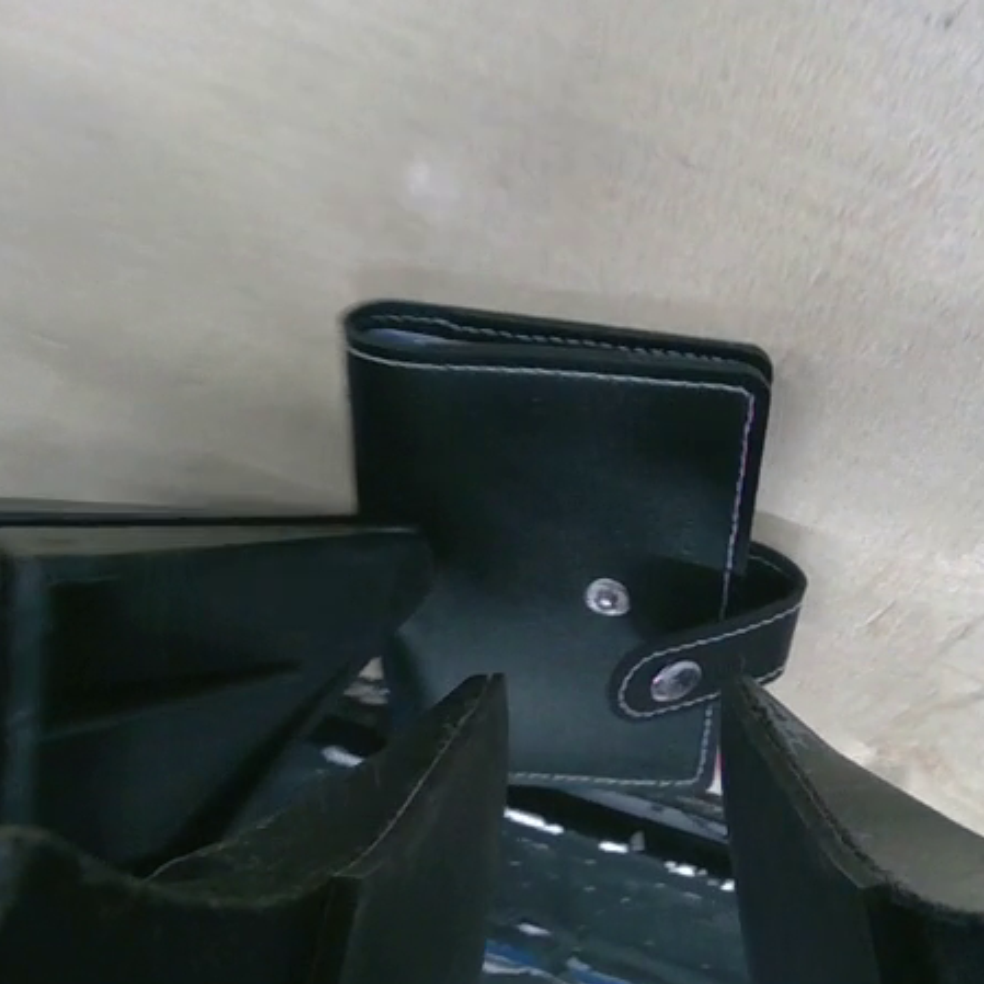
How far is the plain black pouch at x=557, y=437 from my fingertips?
That's about 2.0 inches.
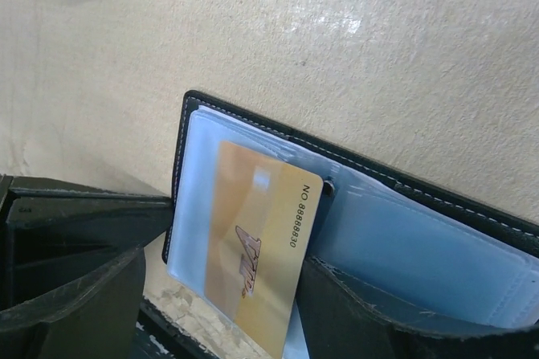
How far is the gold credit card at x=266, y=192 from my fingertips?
That's about 1.4 inches.
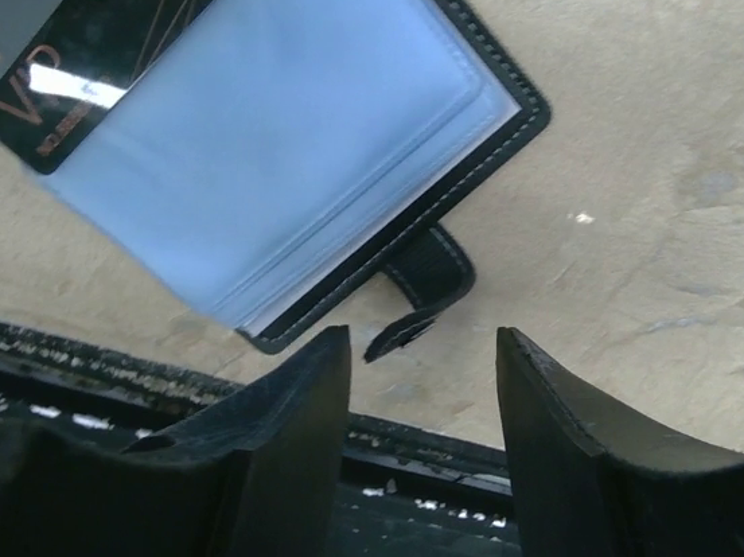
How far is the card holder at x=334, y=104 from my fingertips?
That's about 2.5 inches.
